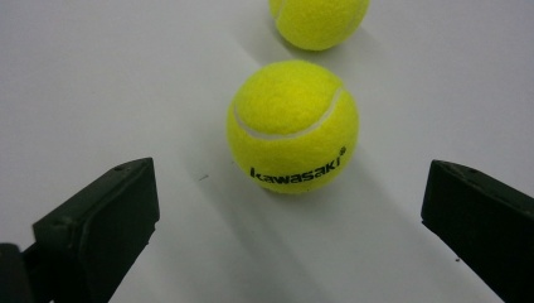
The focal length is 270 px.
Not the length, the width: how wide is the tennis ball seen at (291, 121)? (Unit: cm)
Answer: 6.0
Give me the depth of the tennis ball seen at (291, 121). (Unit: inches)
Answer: 4.3
